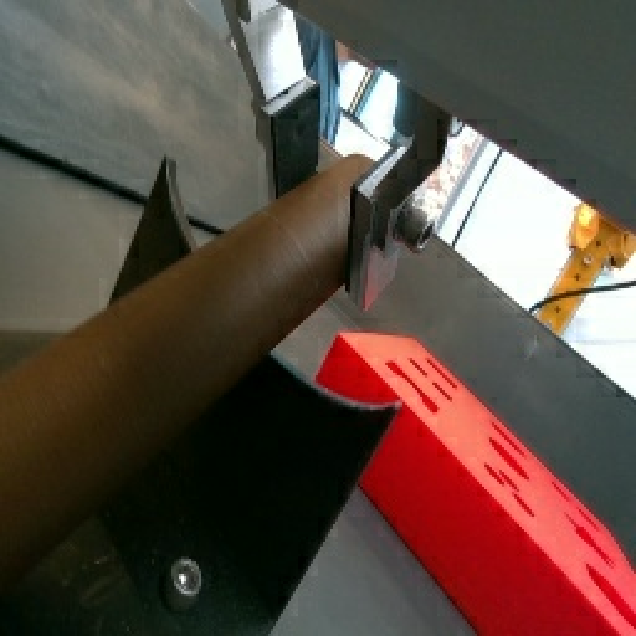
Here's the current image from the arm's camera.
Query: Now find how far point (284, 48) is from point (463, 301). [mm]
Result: Just about 449 millimeters.
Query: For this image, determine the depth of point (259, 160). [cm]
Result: Its depth is about 54.4 centimeters.
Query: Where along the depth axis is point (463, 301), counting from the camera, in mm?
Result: I'd estimate 518 millimeters.
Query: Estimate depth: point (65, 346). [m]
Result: About 0.091 meters.
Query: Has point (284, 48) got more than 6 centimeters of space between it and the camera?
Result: yes
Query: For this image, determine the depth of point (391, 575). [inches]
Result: Depth: 7.8 inches.
